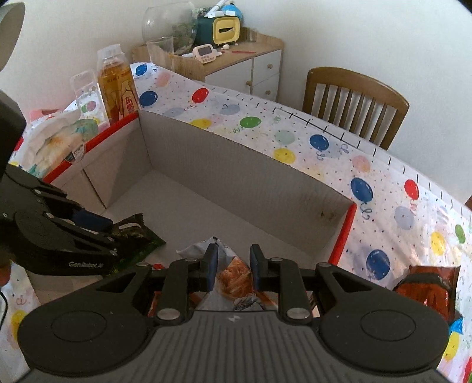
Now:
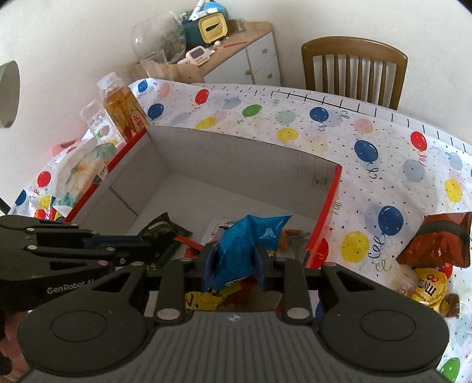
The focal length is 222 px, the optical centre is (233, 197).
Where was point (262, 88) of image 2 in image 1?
[264, 102]
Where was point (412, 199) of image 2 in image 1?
[400, 246]
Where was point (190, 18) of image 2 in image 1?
[206, 15]
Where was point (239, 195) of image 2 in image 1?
[225, 210]
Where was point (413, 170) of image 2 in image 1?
[403, 217]
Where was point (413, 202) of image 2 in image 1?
[401, 249]
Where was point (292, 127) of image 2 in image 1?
[290, 149]
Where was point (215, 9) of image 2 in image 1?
[234, 13]
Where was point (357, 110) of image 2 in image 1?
[357, 147]
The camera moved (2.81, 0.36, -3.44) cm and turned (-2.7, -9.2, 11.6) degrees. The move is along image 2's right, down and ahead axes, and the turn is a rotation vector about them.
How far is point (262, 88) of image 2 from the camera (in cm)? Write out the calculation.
Match in image 1: (264, 102)
Lens distortion: too large to triangulate
Estimated depth ≈ 47.0 cm
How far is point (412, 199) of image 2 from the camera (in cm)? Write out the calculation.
Match in image 1: (400, 246)
Lens distortion: too large to triangulate
Estimated depth ≈ 23.7 cm
